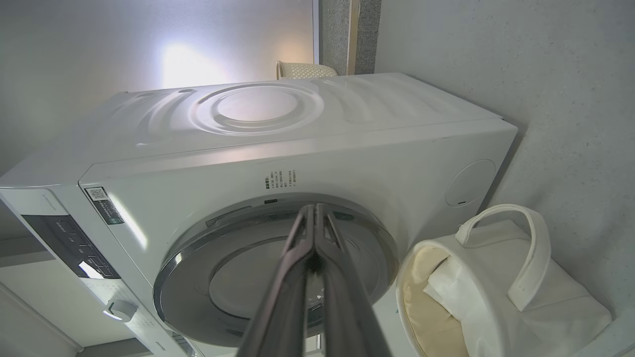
Work out which of pixel <126, 200> and pixel <57, 51> is closer to the camera. -> pixel <126, 200>
Taking depth into account, what's the distance between pixel <304, 191> and pixel <57, 51> in millimetres? Digits only. -> 1323
Give me the depth of pixel <304, 191>. [millimetres] Digits only. -> 401
Report the depth value at pixel <56, 211>. [millimetres] Digits only. -> 336
Need depth of pixel <477, 160> from the camera. [millimetres] Digits only. -> 449
Give the depth of pixel <152, 59> relative to the camera. [millimetres] Digits only. -> 1067
Distance of pixel <285, 154> from the lens in millimetres? Digits only. -> 357
How much distance lies between pixel <152, 59> and pixel <56, 211>, point to point in millimetres? Digits only. -> 999
